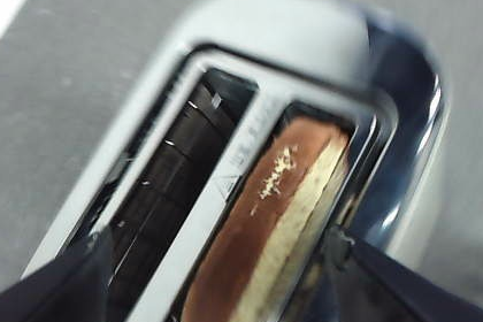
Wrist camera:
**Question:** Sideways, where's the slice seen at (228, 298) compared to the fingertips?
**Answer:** For the slice: 0.1 inches right.

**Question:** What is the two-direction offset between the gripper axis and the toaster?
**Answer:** 0.8 inches right and 0.6 inches up, then it's aligned.

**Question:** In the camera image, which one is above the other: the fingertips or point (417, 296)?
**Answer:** In the camera image, the fingertips are above point (417, 296).

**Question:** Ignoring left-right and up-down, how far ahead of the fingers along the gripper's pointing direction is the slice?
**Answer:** 1.4 inches more.

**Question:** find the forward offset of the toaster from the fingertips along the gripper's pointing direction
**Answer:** 6.0 inches forward.

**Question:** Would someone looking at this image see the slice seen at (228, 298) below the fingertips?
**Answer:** Yes.

